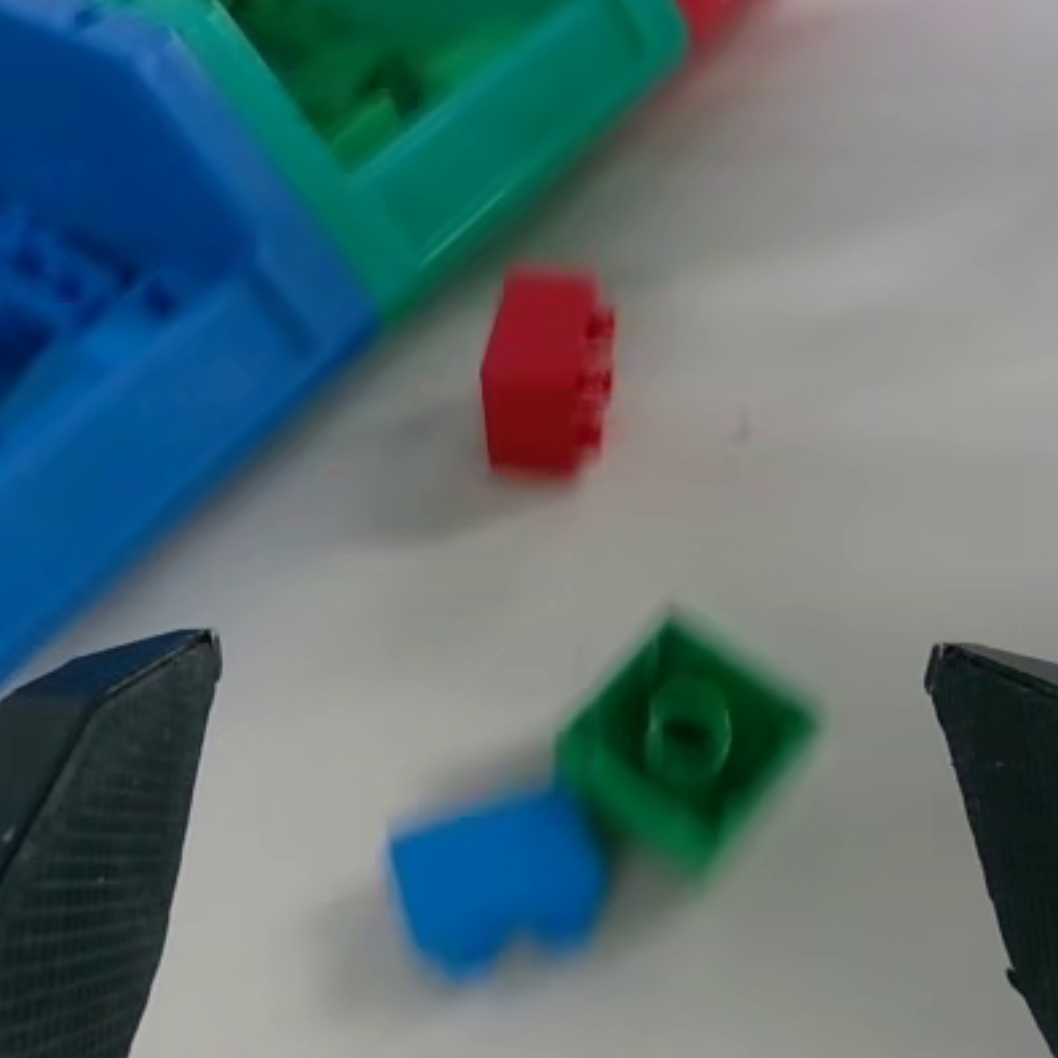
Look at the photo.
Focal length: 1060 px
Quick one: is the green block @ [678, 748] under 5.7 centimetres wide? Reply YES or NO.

YES.

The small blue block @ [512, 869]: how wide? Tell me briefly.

About 2.1 centimetres.

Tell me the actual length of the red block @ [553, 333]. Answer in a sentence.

It comes to about 4.0 centimetres.

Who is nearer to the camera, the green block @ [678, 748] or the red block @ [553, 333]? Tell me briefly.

The green block, I think.

